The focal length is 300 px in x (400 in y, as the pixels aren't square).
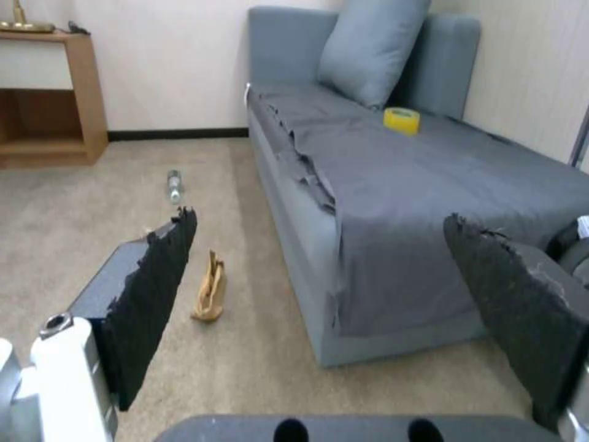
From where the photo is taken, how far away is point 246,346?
29.23 inches

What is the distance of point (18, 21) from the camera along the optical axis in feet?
4.291

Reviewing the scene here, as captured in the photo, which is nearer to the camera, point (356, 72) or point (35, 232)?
point (35, 232)

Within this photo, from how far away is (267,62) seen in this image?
1.688 metres

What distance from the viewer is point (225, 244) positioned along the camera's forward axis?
1056 mm

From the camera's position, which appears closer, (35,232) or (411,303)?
(411,303)

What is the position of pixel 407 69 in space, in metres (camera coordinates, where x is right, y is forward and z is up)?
(0.493, 1.304, 0.498)

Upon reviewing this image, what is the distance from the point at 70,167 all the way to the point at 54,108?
1.157 ft

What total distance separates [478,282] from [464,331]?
2.504 feet

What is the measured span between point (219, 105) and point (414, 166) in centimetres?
142.0

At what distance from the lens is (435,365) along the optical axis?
726mm

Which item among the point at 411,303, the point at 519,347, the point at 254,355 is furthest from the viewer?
the point at 254,355

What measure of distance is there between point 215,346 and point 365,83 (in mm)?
953

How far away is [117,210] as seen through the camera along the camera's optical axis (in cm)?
117.4

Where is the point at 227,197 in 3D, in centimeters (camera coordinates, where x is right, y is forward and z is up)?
(-29.5, 131.7, 7.7)

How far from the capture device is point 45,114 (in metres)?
1.591

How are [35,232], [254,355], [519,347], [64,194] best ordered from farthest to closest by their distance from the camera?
[64,194]
[35,232]
[254,355]
[519,347]

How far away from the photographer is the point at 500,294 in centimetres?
8.9

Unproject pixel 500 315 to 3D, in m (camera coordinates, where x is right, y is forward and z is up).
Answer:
(0.063, 0.090, -0.021)

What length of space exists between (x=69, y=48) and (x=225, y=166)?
776 millimetres

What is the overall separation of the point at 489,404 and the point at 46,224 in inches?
55.85

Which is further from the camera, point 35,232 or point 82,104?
point 82,104

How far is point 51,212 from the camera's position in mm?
1133
